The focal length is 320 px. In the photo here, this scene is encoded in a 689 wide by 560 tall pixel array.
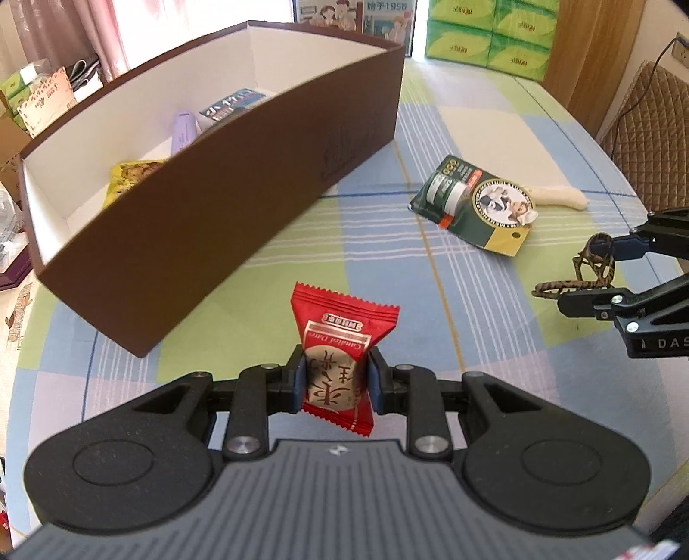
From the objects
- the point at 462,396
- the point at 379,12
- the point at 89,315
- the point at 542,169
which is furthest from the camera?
the point at 379,12

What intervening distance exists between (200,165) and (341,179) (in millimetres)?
174

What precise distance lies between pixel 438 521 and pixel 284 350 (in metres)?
0.188

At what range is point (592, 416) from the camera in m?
0.178

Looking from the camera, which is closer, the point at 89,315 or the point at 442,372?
the point at 89,315

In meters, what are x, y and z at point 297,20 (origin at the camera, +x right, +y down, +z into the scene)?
(-0.068, -0.408, 0.387)

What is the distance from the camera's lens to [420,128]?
0.370 metres

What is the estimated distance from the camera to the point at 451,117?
15.24 inches

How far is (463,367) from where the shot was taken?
0.688 ft

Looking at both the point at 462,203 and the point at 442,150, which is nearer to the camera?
the point at 462,203

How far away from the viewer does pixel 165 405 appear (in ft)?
0.250

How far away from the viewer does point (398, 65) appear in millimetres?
258

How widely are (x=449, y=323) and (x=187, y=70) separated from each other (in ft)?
1.358

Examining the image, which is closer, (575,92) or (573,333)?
(573,333)

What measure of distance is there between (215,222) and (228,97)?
9.97 inches

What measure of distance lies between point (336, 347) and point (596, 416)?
0.230 m

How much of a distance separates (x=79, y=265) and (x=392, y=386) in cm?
16.0

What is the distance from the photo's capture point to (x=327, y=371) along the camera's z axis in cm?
12.5

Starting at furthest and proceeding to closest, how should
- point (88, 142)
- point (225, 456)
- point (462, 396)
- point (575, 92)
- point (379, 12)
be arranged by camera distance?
1. point (575, 92)
2. point (379, 12)
3. point (88, 142)
4. point (462, 396)
5. point (225, 456)

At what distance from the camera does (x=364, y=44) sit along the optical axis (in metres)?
0.271

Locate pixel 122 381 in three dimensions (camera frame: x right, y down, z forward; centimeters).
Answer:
(-16.9, 8.1, 19.7)

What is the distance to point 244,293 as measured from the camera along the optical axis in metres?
0.243

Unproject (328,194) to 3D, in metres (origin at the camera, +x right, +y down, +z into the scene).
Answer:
(-0.011, -0.079, 0.302)
